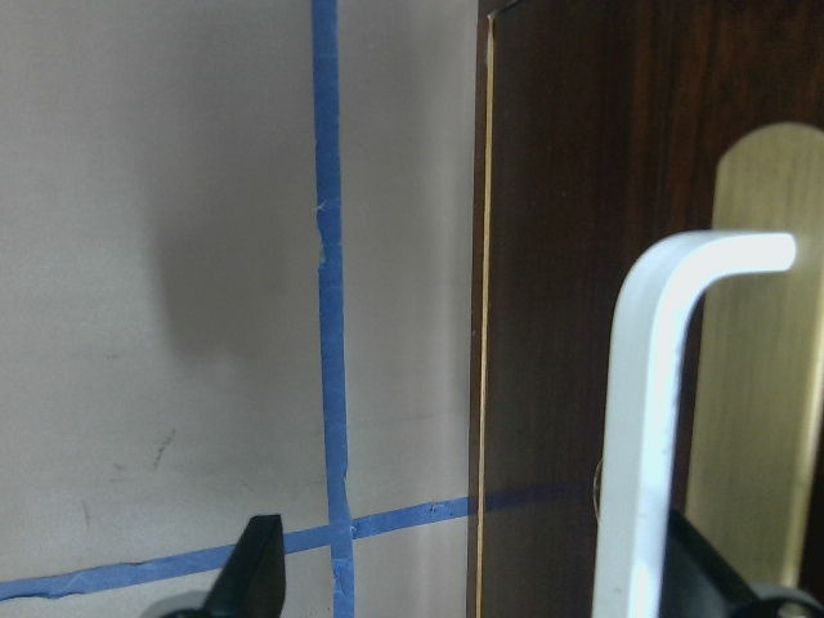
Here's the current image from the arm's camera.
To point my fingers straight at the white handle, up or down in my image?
The answer is up.
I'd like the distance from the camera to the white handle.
11cm.
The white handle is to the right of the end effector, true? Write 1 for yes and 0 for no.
1
